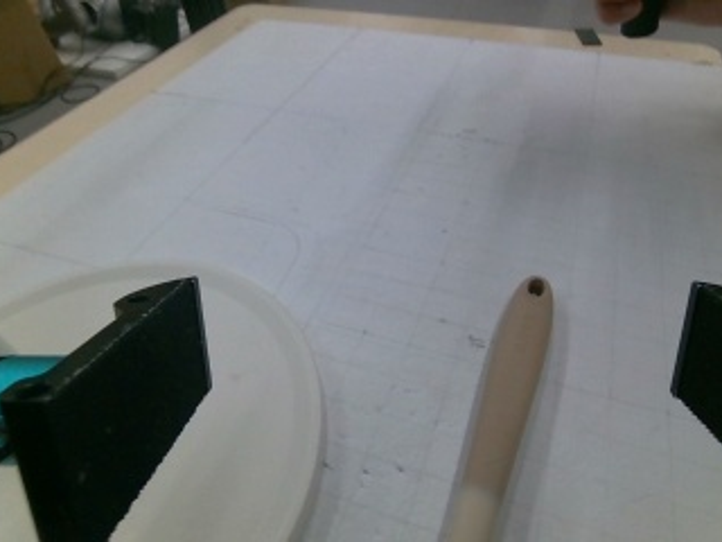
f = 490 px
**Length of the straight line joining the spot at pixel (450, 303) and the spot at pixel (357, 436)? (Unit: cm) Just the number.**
8.8

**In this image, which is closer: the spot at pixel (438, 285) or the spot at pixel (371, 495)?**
spot at pixel (371, 495)

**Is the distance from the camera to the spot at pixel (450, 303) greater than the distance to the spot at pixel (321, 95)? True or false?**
false

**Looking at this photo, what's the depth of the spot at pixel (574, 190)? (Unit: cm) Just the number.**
32.0

